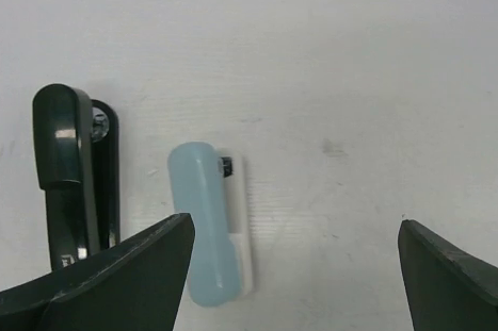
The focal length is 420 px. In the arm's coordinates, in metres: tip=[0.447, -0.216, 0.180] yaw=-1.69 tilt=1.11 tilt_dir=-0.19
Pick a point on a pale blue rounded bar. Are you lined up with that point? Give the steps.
Pale blue rounded bar: at (214, 281)
Spot straight below the gripper: (275, 250)
Error right in the image: about -0.040 m
Error up in the image: about -0.022 m
Image right, in the arm's axes = (cos(yaw), sin(yaw)) = (cos(-1.69), sin(-1.69)) = (-0.119, -0.993)
Image up, in the arm's axes = (-sin(yaw), cos(yaw)) = (0.993, -0.119)
Move = error right * image right + error up * image up = -0.040 * (-0.119, -0.993) + (-0.022) * (0.993, -0.119) = (-0.017, 0.042) m
Goal = tip + move = (0.447, -0.216) + (-0.017, 0.042) = (0.430, -0.174) m
Distance to move = sqrt((-0.017)^2 + 0.042^2) = 0.045 m
Lined up (within 0.02 m)? 0.045 >= 0.02, so no
